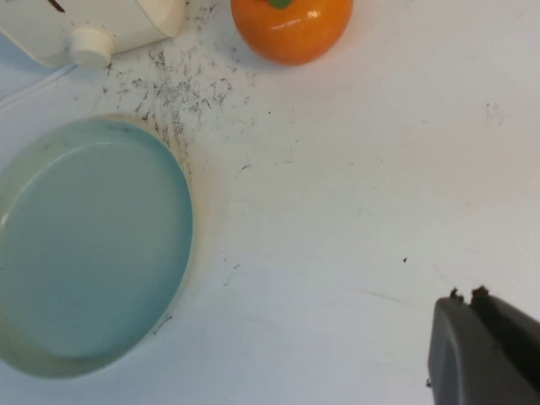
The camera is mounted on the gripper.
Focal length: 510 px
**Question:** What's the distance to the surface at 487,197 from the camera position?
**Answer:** 29.9 centimeters

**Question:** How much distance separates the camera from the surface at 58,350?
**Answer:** 35.3 centimeters

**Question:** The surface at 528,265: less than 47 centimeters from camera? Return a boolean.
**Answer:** true

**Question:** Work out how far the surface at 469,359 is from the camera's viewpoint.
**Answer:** 8.6 centimeters

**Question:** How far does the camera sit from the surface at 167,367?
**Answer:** 32.7 centimeters

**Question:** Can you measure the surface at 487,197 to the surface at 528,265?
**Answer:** 4.4 centimeters

